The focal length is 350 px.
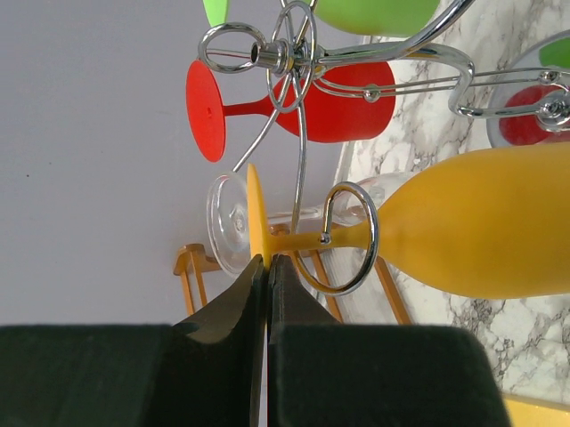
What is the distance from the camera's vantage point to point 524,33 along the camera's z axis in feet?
1.228

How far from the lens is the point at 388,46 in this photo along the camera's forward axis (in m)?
0.185

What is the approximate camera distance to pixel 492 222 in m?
0.144

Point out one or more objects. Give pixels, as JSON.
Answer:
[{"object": "wine glass rack", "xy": [303, 168]}, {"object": "yellow wine glass", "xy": [481, 231]}]

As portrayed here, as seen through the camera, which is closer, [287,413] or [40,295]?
[287,413]

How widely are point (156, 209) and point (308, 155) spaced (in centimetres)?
28.3

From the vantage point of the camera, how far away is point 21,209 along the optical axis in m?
0.466

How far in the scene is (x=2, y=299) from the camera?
501mm

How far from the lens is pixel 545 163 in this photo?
15.0 cm

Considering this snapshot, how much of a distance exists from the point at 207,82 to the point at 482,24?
0.359 metres

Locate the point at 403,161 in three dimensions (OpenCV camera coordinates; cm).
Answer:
(17.6, -8.7, 53.5)

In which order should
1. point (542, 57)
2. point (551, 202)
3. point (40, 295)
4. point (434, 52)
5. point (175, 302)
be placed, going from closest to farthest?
point (551, 202)
point (434, 52)
point (542, 57)
point (40, 295)
point (175, 302)

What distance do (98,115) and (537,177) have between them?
1.626 feet

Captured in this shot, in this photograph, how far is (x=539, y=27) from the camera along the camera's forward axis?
362 millimetres

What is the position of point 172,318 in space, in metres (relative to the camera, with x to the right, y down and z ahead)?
(-0.217, 0.187, 0.651)

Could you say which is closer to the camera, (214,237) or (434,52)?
(434,52)

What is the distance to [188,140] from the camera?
0.534 m

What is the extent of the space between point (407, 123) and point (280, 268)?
468mm
